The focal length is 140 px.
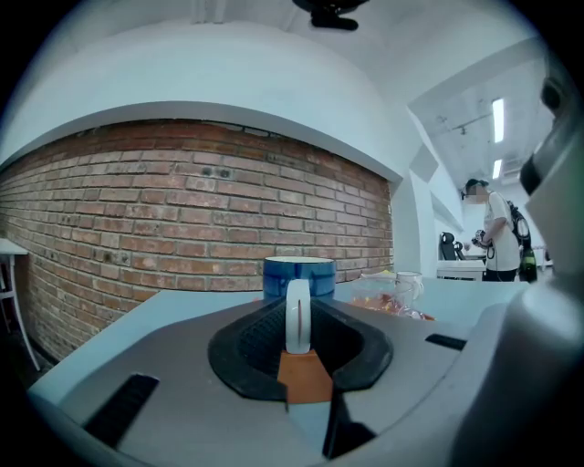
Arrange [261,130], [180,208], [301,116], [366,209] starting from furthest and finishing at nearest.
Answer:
1. [366,209]
2. [261,130]
3. [301,116]
4. [180,208]

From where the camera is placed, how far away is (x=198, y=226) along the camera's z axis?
1.378ft

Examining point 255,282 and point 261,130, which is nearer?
point 255,282

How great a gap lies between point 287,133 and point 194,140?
39.3 cm

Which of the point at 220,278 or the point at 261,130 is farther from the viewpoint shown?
the point at 261,130

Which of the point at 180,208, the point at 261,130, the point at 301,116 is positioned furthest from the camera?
the point at 261,130

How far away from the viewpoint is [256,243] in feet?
1.638

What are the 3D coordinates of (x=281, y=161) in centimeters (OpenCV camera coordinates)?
(-5.8, -31.3, 57.0)

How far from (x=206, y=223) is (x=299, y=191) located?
15.41 inches

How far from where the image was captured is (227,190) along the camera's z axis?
0.471m

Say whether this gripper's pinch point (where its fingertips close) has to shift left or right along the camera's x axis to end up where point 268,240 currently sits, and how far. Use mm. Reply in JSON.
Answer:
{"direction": "left", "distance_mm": 106}

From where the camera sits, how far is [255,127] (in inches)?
19.14

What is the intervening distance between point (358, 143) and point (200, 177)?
736 millimetres

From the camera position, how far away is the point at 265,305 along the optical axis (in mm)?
88

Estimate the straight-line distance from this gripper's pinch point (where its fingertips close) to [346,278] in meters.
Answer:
0.618

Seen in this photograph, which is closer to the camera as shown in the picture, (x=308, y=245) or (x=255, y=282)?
(x=255, y=282)

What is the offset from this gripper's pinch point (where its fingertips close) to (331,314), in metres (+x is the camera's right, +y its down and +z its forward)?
(0.014, -0.004, -0.035)

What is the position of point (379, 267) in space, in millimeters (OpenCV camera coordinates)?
(520, 217, 763)

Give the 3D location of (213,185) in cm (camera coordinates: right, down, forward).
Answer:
(-29.9, -17.3, 45.1)

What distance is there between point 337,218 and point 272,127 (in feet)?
1.661

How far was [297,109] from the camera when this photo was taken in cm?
47.0

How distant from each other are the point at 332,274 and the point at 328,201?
57.3 centimetres

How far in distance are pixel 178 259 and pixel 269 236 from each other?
0.336m

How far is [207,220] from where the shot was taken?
43.6cm

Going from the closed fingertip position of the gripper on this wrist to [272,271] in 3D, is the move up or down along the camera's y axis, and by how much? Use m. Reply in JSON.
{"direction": "up", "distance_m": 0.018}

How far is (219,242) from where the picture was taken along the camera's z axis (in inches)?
17.55

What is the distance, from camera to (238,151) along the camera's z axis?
0.497 m
